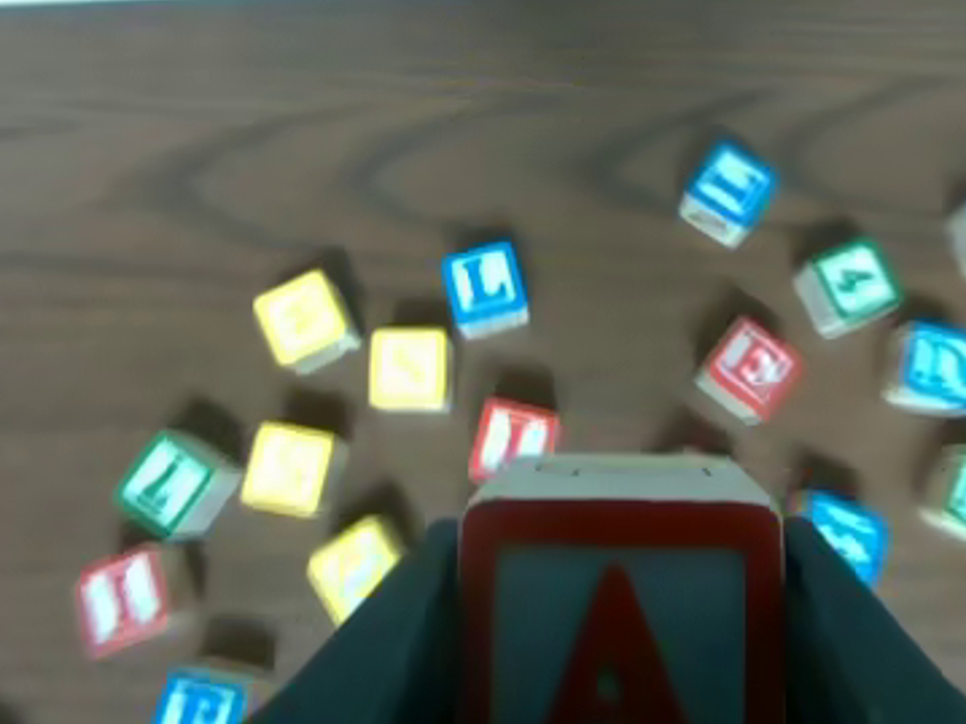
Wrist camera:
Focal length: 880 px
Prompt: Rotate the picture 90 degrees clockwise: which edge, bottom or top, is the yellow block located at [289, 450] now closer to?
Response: Top.

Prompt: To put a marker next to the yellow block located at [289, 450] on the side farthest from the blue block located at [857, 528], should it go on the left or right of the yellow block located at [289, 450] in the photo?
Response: Left.

